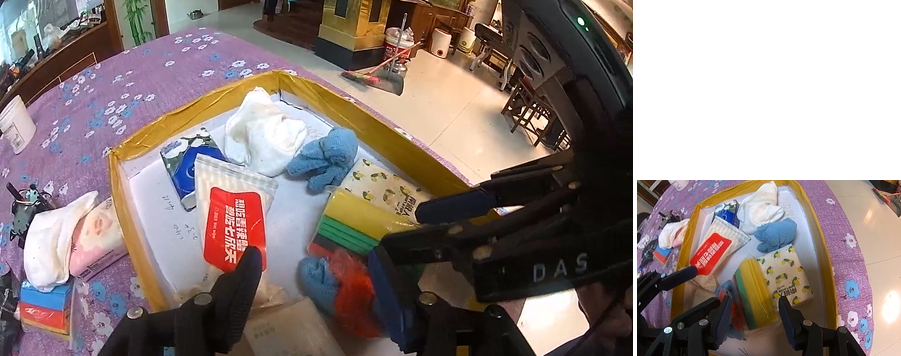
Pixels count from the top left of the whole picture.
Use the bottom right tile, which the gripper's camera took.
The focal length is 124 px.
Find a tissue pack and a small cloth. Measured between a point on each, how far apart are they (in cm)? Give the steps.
Tissue pack: at (786, 272), depth ≈ 14.0 cm
Small cloth: at (776, 236), depth ≈ 14.6 cm
Gap in the image plane ≈ 4.4 cm
Depth gap = 14.6 - 14.0 = 0.6 cm
Distance = √(gap in the image plane² + depth gap²) = √(4.4² + 0.6²) = 4.4 cm
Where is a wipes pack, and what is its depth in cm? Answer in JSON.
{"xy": [718, 249], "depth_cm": 18.9}
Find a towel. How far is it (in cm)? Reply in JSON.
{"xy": [764, 207], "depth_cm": 18.3}
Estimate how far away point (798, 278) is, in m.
0.133
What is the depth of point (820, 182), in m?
0.202
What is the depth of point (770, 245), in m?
0.155
